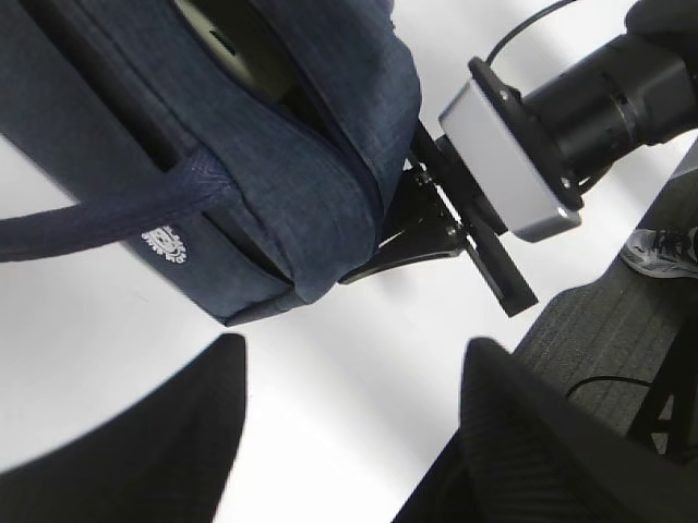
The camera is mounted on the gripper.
Is it the case that the surface at [365, 469] lies farther from the camera than the bag at [273, 131]?
Answer: Yes.
